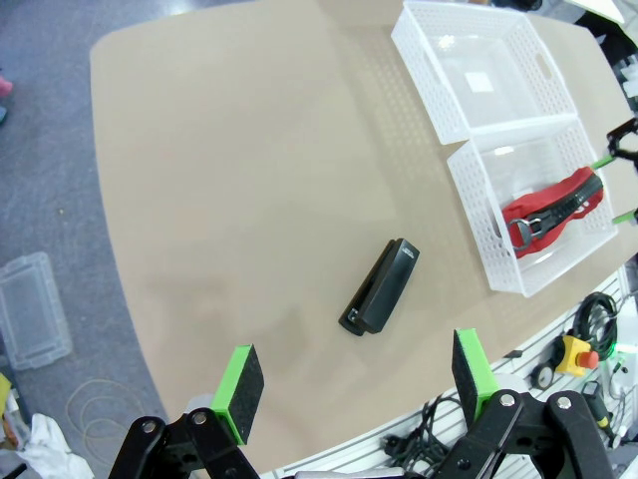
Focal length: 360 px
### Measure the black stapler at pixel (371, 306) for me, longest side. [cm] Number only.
12.0

